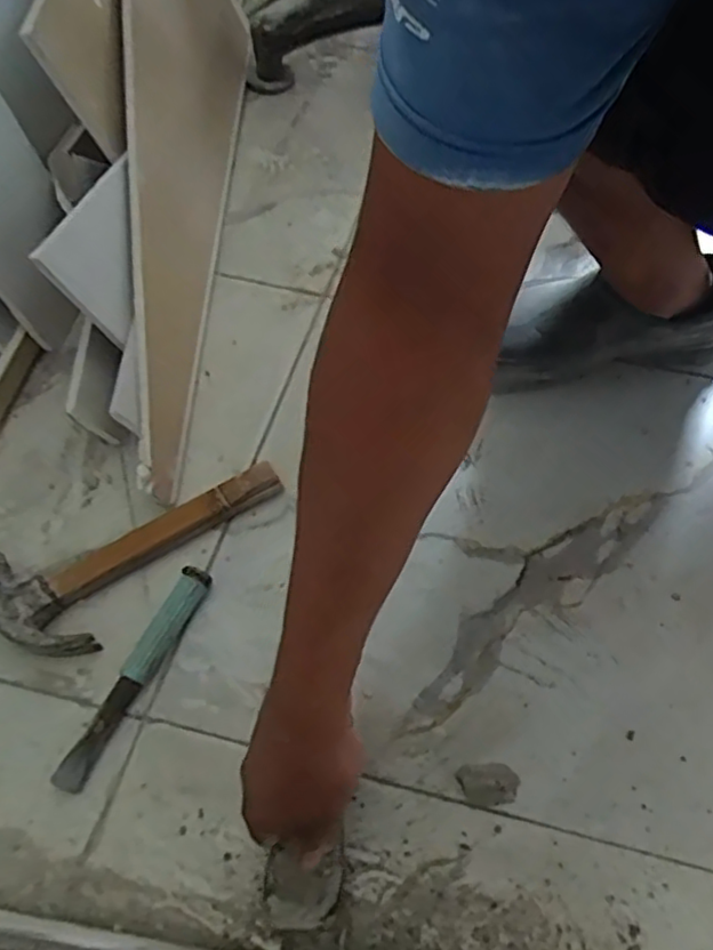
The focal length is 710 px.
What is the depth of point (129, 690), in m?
0.48
